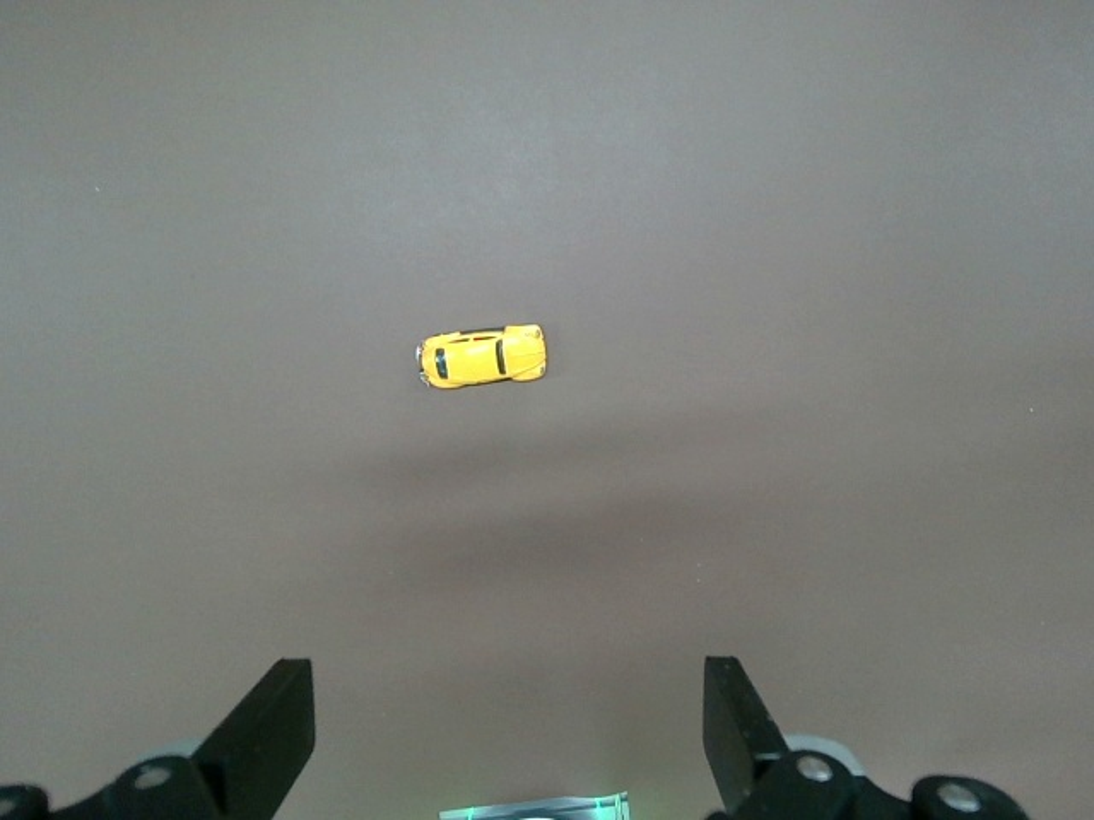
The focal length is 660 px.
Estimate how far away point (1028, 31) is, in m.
0.541
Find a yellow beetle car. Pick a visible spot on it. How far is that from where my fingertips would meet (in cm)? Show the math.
Where the fingertips would meet: pixel (510, 667), depth ≈ 16.4 cm
Yellow beetle car: pixel (491, 354), depth ≈ 55.7 cm
Ahead = object depth - fingertip depth = 55.7 - 16.4 = 39.3 cm
Right of the fingertips ≈ -4.1 cm
Down from the fingertips ≈ -11.5 cm
Straight-line distance = sqrt(ahead^2 + right^2 + down^2) = sqrt(39.3^2 + (-4.1)^2 + (-11.5)^2) = 41.2 cm
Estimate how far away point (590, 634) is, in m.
0.644
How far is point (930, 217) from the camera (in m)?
0.570
